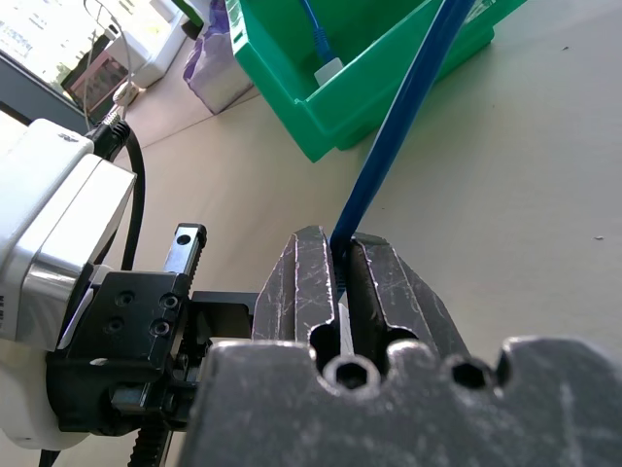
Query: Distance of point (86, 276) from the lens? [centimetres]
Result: It's about 9.5 cm away.
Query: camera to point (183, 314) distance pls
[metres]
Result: Estimated at 0.138 m.
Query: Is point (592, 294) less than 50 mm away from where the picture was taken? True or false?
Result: false
